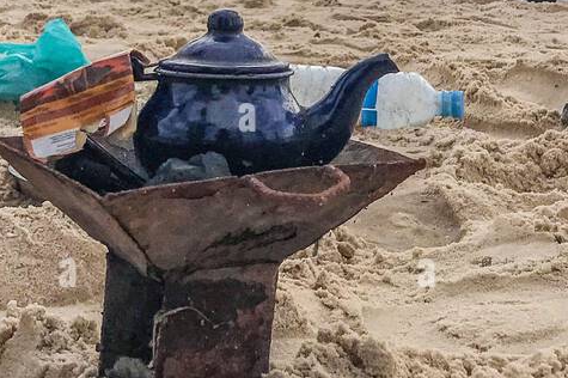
What's the straight distance from the blue teapot at 245,107 over to the plastic water bottle at 382,97?
[a] 134.0 cm
[b] 69.5 cm
=> b
Estimate the camera's range to the plastic water bottle at 382,97.
[a] 76.0 cm
[b] 38.1 cm
[c] 151.7 cm
=> c
Find the true width of the blue teapot at 245,107.
[a] 14.6 cm
[b] 33.6 cm
[c] 22.1 cm
=> a
